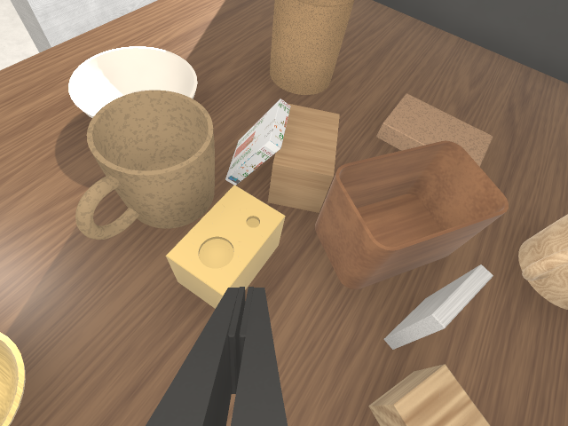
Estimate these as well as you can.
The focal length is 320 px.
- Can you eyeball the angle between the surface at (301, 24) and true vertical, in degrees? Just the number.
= 1
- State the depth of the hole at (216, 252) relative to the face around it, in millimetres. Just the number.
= 3
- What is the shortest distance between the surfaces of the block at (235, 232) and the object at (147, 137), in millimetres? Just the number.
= 21
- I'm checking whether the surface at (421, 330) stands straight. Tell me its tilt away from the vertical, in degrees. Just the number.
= 0
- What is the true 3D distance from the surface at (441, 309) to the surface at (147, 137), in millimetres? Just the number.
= 257
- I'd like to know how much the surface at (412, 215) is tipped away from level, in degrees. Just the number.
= 0
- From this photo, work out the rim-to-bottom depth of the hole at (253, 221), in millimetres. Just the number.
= 3
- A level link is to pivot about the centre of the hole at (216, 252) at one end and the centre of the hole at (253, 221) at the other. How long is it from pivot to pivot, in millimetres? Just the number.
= 34
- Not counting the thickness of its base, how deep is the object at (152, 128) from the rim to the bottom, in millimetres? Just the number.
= 73
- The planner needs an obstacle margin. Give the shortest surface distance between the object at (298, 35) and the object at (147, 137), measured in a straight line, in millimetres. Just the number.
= 149
